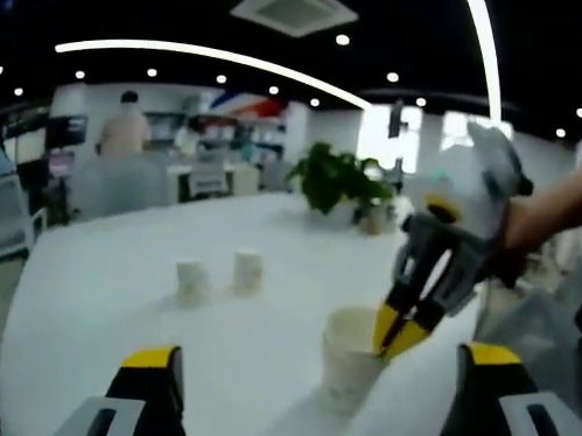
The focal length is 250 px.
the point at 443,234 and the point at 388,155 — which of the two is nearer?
the point at 443,234

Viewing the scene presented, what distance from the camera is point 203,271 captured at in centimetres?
39.1

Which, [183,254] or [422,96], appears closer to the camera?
[183,254]

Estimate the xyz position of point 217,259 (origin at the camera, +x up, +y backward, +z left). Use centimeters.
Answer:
(-9.7, -58.0, 17.9)

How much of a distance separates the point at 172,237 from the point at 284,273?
39.1cm

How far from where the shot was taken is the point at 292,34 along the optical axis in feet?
7.85

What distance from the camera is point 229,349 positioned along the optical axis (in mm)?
305

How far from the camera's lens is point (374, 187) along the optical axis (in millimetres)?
838

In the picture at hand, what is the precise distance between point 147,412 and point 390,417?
0.888 feet

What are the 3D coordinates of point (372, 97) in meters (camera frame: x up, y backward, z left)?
(2.845, -5.073, -1.807)

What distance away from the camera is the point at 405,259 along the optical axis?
0.20m

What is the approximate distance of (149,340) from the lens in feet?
0.95

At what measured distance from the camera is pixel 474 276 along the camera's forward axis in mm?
147

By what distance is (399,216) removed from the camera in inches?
48.06

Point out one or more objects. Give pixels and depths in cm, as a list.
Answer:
- potted plant [339,180]: 82.1 cm

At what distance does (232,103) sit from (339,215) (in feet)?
17.45

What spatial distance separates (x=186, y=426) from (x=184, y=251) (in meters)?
0.48

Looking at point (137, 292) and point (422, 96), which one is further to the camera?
point (422, 96)
